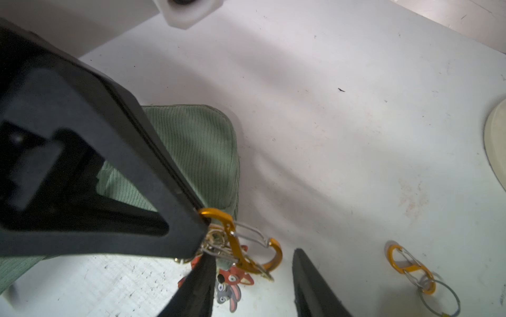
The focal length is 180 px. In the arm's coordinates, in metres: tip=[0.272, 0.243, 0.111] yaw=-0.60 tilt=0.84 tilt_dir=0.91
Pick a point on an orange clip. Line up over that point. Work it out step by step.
Orange clip: pixel (413, 267)
Spot straight below the gripper: (247, 245)
Error right in the picture ≈ 0.173 m
Error up in the picture ≈ -0.020 m
Picture right, in the arm's axes = (cos(yaw), sin(yaw)) = (cos(-0.60), sin(-0.60)) = (0.825, -0.565)
Picture up, in the arm's axes = (-sin(yaw), cos(yaw)) = (0.565, 0.825)
Move = error right × picture right + error up × picture up = 0.173 × (0.825, -0.565) + (-0.020) × (0.565, 0.825) = (0.131, -0.114) m
Target = tip + move = (0.272, 0.243) + (0.131, -0.114) = (0.403, 0.129) m
Length of the move = √(0.131² + (-0.114)²) = 0.174 m
Lined up to begin with (within 0.02 m)? 0.174 ≥ 0.02, so no
